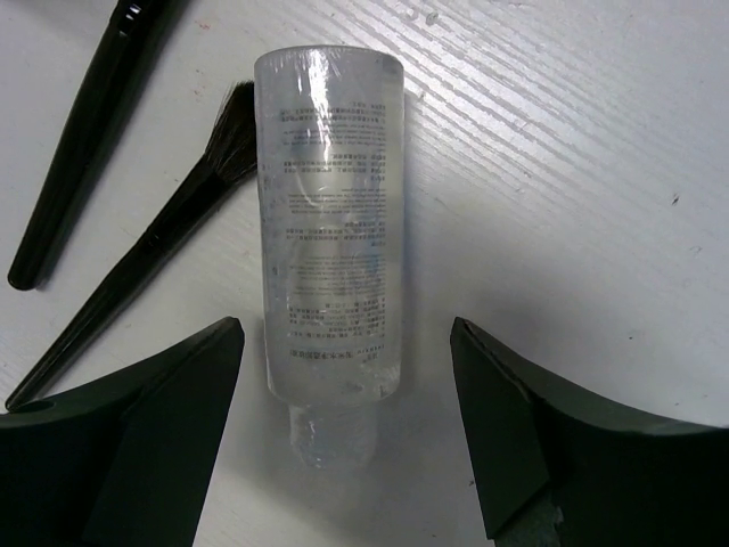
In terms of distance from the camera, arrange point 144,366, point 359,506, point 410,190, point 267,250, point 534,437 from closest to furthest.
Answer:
point 534,437, point 144,366, point 267,250, point 410,190, point 359,506

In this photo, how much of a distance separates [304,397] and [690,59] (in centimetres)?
14.3

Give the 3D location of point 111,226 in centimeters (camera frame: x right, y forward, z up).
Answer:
(-9.7, 16.8, 2.1)

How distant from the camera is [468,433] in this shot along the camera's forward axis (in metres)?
0.128

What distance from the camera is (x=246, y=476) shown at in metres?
0.179

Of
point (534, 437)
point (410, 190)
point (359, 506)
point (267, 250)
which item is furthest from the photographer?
point (359, 506)

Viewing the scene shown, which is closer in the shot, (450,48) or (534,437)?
(534,437)

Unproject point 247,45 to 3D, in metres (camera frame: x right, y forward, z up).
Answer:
(-0.039, 0.146, 0.077)

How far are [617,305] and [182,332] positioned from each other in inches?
6.04

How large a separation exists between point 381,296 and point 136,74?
4.50 inches

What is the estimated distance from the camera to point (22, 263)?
17.1 cm

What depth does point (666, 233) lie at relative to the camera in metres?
0.132

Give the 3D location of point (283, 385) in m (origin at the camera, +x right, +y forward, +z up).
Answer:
(-0.023, 0.127, -0.030)

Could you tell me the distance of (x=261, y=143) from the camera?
0.119m

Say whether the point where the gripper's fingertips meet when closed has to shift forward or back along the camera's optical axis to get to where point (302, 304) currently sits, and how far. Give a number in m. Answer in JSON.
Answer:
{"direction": "back", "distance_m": 0.031}

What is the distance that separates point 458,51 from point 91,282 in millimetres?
159

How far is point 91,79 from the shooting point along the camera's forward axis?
0.149 metres

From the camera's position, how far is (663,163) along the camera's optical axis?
0.423ft

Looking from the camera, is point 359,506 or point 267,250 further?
point 359,506

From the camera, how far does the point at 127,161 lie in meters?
0.162

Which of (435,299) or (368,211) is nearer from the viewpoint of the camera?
(368,211)

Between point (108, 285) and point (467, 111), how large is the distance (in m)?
0.142

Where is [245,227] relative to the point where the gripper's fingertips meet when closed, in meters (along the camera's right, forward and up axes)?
(-0.036, 0.008, 0.035)

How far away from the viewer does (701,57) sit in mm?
122

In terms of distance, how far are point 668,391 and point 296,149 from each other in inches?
5.36

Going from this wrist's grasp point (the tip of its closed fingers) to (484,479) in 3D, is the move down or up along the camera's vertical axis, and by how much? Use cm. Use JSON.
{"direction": "down", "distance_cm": 3.4}

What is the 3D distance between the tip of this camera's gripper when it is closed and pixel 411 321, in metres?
0.023
